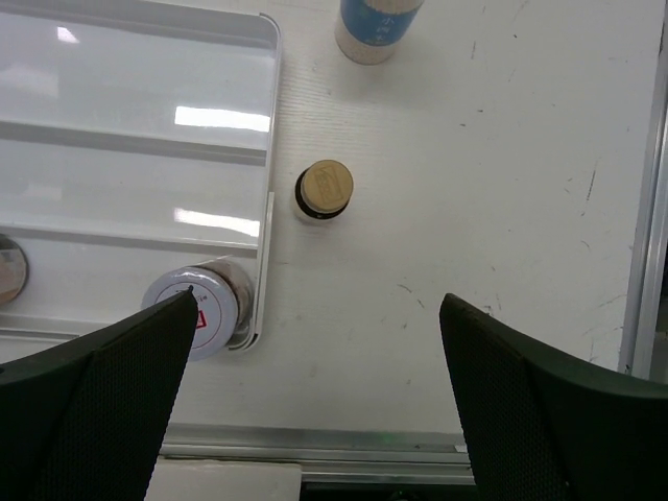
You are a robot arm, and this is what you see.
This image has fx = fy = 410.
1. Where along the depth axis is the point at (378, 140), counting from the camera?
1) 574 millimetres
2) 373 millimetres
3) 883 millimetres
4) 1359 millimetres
2
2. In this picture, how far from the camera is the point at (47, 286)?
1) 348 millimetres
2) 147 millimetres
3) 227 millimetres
1
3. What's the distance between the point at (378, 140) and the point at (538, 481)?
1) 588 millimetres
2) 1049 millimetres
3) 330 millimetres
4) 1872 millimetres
3
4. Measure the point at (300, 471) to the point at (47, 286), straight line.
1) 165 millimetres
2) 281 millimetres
2
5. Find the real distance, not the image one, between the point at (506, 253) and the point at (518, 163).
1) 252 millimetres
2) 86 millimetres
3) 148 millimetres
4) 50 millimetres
2
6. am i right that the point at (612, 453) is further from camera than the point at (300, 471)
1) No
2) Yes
1
